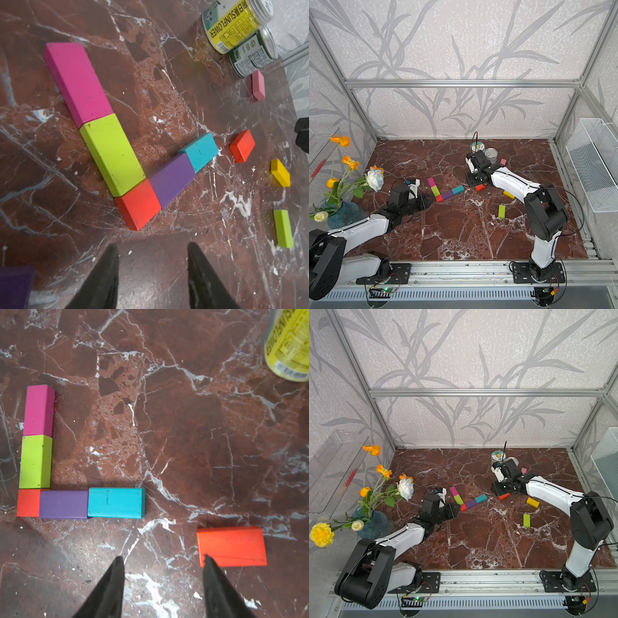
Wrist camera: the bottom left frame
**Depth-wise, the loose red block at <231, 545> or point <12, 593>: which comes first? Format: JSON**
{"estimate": "loose red block at <231, 545>"}

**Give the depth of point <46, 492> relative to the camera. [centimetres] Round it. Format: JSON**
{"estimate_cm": 21}

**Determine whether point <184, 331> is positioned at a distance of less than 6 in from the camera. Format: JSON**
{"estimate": false}

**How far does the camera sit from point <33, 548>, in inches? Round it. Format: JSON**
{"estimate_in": 9}

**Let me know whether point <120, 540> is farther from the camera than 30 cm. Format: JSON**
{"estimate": false}

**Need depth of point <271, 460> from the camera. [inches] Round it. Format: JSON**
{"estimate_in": 7}

